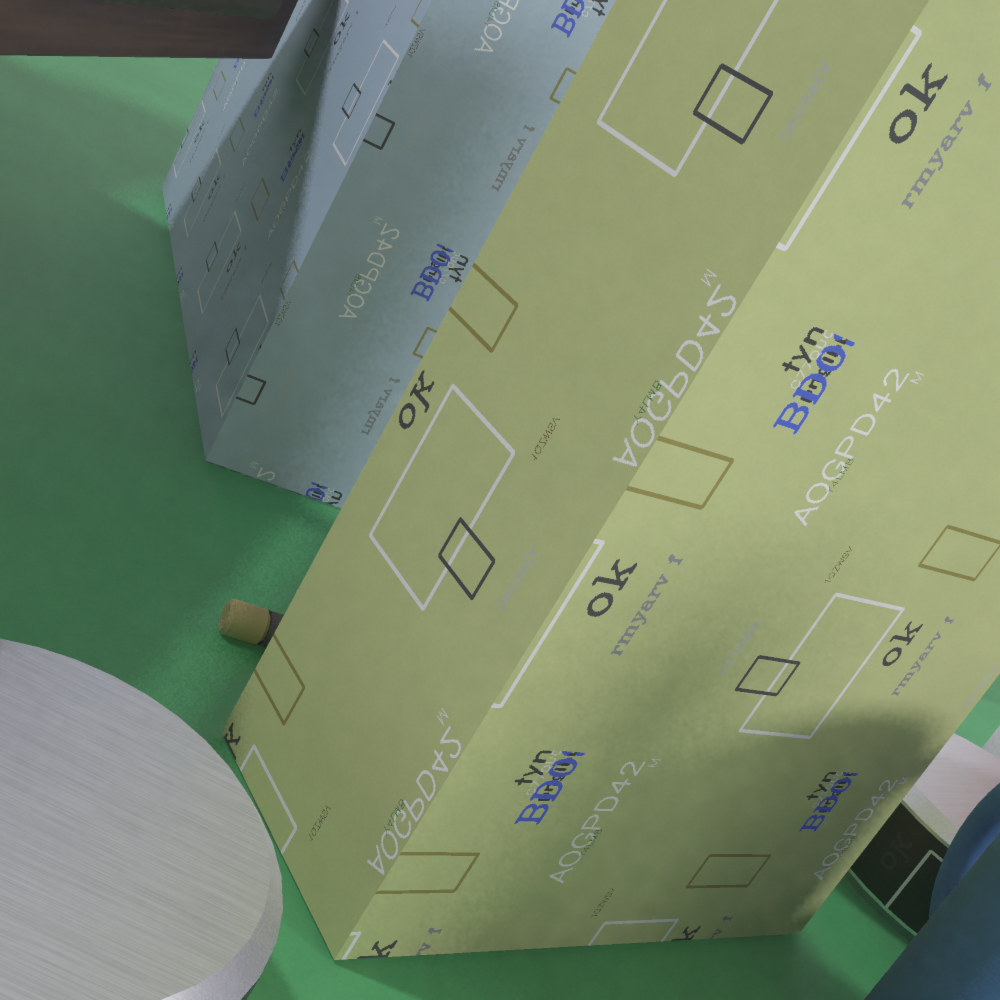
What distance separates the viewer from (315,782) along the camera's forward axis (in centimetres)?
26.7

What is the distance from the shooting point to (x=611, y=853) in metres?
0.279

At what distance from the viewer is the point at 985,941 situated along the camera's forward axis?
263 millimetres

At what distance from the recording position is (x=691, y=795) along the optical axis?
281 millimetres

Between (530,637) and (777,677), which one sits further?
(777,677)

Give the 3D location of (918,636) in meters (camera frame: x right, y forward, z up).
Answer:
(0.090, 0.290, -0.029)

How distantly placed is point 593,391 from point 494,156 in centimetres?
18.1

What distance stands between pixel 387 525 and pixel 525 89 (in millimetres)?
171

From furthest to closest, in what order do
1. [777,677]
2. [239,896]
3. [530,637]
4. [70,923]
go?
[777,677] > [530,637] > [239,896] > [70,923]

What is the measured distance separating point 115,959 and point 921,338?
0.528 ft

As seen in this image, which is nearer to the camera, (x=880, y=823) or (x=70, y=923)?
(x=70, y=923)

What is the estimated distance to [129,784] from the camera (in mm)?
211

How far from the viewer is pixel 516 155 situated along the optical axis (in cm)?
39.0

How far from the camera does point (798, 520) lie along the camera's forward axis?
0.804ft

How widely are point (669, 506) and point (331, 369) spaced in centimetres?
20.3

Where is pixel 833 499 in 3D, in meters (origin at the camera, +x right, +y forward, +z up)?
(0.061, 0.247, 0.000)

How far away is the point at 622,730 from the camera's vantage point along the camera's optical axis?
0.256 m

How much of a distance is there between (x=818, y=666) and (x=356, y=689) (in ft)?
0.309

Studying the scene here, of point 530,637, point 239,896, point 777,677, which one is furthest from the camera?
point 777,677

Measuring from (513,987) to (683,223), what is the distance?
0.509 ft

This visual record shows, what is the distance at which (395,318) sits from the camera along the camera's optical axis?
0.405 meters

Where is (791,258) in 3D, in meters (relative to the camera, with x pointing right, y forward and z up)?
(0.044, 0.206, 0.037)

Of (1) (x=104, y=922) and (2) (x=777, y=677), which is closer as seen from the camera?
(1) (x=104, y=922)
